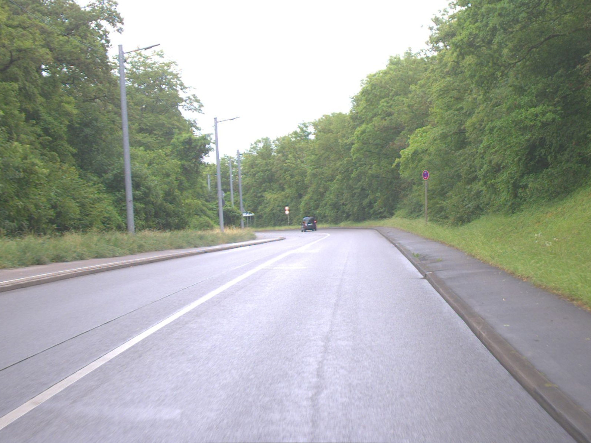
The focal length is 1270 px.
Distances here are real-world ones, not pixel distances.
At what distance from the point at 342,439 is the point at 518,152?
4219 cm

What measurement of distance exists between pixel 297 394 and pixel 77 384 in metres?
2.06

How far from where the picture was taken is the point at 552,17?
50.9m

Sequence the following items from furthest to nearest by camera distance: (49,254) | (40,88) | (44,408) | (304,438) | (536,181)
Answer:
(40,88), (536,181), (49,254), (44,408), (304,438)

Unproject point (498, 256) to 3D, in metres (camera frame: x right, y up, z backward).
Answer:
(4.31, -0.74, -26.95)

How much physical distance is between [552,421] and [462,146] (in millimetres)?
65130

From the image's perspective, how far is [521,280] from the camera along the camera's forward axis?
67.7ft

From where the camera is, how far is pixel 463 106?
67.0m

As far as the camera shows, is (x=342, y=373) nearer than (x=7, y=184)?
Yes

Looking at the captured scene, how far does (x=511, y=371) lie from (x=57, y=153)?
50.0m

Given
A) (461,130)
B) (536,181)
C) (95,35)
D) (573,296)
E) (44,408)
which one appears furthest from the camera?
(95,35)

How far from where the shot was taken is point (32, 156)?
49.4 meters

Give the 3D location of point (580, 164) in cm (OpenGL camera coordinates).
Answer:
(999, 200, -4445)

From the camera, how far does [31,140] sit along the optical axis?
176ft

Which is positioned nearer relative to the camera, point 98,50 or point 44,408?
point 44,408

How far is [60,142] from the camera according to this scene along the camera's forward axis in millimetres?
66777

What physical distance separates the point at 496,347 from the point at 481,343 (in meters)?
0.57

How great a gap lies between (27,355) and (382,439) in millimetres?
5608

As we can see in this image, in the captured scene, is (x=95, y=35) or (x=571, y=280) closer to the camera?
(x=571, y=280)

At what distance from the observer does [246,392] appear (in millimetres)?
10040

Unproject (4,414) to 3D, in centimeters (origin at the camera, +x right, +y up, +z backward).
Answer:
(-205, -135, -893)

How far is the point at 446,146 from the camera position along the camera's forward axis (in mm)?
73122

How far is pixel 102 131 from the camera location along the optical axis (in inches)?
2754
